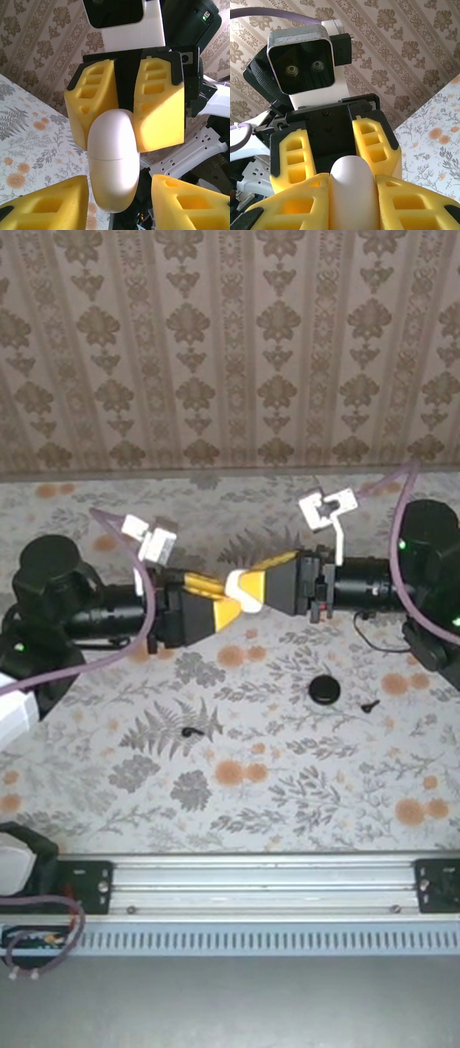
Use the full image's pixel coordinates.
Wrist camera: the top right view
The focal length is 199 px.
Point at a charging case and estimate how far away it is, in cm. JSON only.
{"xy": [350, 189], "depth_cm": 7.6}
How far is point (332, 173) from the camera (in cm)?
8.6
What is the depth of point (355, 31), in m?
0.64
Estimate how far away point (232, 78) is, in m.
0.65
